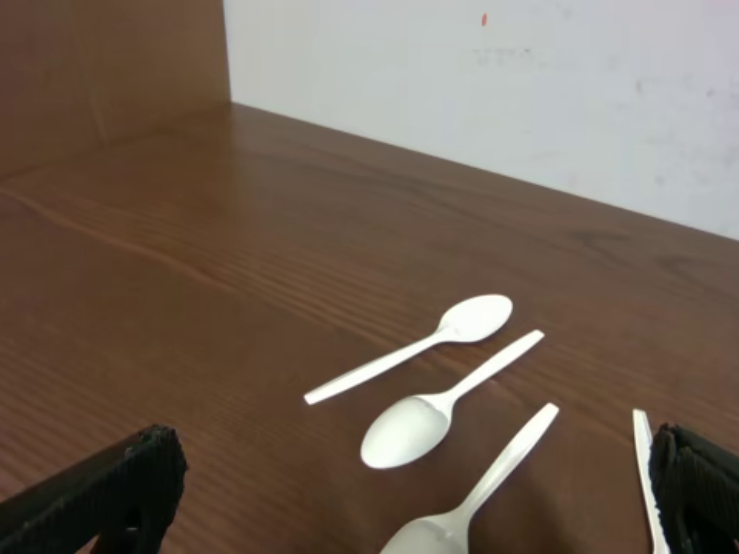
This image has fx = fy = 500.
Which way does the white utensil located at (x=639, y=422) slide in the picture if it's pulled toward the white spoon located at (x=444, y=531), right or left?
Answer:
left
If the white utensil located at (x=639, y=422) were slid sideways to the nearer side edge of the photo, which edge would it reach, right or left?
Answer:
right
